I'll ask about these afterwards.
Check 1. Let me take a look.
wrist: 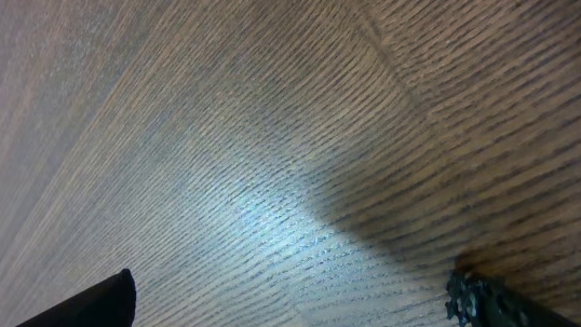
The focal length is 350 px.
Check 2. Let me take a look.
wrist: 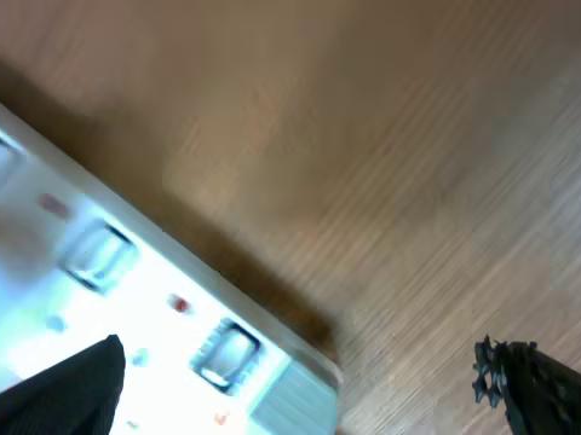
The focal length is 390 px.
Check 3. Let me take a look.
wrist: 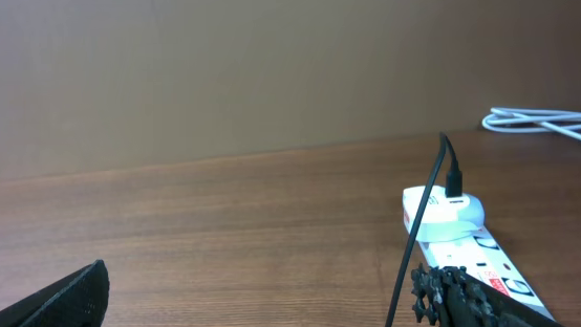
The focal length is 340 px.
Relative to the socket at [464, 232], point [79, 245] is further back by 11.5 cm.
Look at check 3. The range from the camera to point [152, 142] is 64.2 cm.
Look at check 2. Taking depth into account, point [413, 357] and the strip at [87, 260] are 12.2 cm apart.
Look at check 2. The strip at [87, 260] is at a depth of 13.8 cm.
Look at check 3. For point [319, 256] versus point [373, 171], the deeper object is point [373, 171].
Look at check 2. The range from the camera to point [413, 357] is 14.5 cm.
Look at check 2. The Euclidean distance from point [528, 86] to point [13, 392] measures 15.8 cm.
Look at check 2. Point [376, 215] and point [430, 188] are 2.1 cm apart.
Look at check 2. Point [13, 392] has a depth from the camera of 6.9 cm.
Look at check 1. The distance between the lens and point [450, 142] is 9.7 cm.
